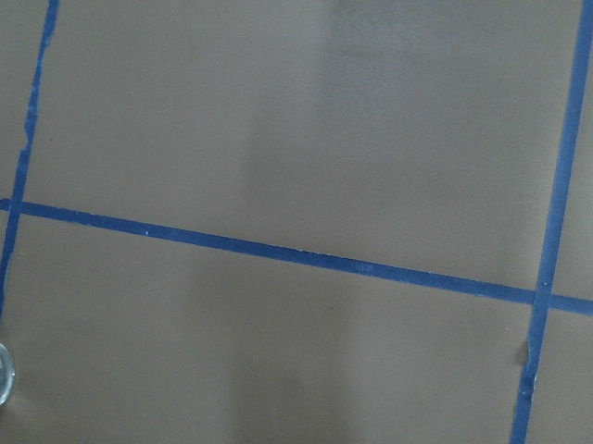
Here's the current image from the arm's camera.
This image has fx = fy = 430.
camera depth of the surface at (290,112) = 12 inches.
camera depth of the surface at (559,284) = 11 inches.
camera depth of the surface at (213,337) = 13 inches.
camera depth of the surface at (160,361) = 13 inches.
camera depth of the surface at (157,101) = 13 inches.
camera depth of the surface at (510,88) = 12 inches.
